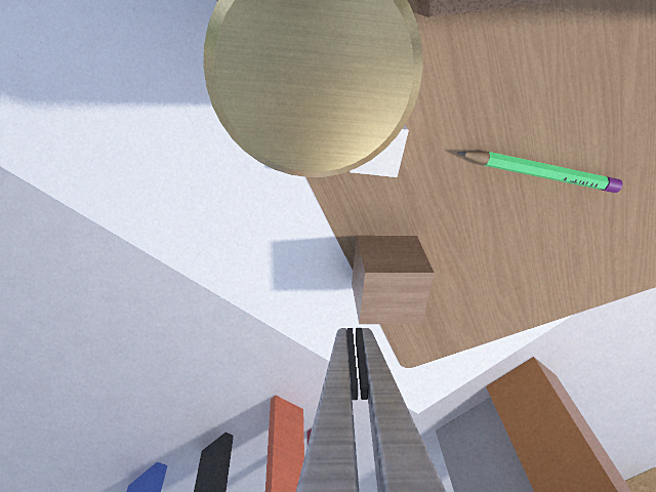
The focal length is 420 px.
Ignoring sideways offset, the pencil is ahead of the fingertips along the tool axis by 14.4 centimeters.
In the gripper's camera frame, the direction toward the can is up.
Along the tool axis, the block near [391, 280] sits beyond the tool tip by 10.4 centimeters.
In the plane perpendicular to the gripper's axis, the tool must move to align with the pencil by 13.5 centimeters to the right and 0.6 centimeters up.
The fingertips would come level with the can after a forward move of 3.3 centimeters.
Pointing the fingers straight at pixel [491, 83] calls for a shift of 9.1 centimeters to the right and 6.0 centimeters up.
Pixel [256, 217] sits 15.8 centimeters from the gripper's fingertips.
Measured along the approach axis, the fingertips are short of pixel [451, 315] by 15.5 centimeters.
